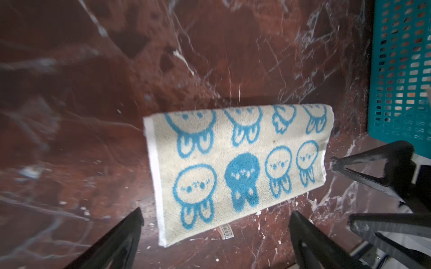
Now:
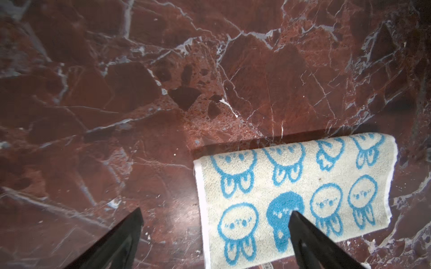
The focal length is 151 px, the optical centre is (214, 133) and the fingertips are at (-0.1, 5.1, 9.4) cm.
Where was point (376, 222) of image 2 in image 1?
[315, 181]
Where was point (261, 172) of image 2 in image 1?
[221, 132]
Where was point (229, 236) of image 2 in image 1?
[186, 200]
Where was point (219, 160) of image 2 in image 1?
[175, 117]
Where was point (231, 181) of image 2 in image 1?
[189, 140]
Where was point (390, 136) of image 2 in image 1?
[331, 107]
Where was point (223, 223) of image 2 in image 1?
[179, 186]
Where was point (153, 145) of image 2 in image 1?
[88, 97]
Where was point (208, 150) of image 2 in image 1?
[160, 109]
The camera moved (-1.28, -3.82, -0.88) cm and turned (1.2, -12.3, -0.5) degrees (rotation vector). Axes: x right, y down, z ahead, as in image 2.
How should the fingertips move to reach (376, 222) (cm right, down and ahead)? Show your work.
In image 1: (315, 181)
Lens distortion: small
With the camera's turn undone = (315, 181) rotated by (-1.2, 12.3, 0.5) degrees = (371, 196)
Shift in y = 196 - 222 = -26 px
Pixels from centre = 196 - 133 = 63 px
Depth = (focal length * move down - pixels from centre * move ahead) / shift = (151 * (-3.82) - 63 * (-0.88)) / (-26) = (-576.82 - (-55.44)) / (-26) = -521.38 / (-26) = 20.1 cm
Right of the camera: about 21.5 cm
Down from the camera: about 11.1 cm
Offset = (right, down, depth) - fingertips = (21.5, 11.1, 20.1) - (-0.1, 5.1, 9.4) = (21.6, 6.0, 10.7) cm
Between the fingers? no
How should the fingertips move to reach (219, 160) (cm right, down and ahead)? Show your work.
In image 1: (175, 117)
Lens distortion: small, but non-square pixels can throw off triangulation
Estimated depth: about 16.0 cm
Right of the camera: about 0.5 cm
Down from the camera: about 2.6 cm
Offset = (right, down, depth) - fingertips = (0.5, 2.6, 16.0) - (-0.1, 5.1, 9.4) = (0.6, -2.5, 6.6) cm
Between the fingers? no
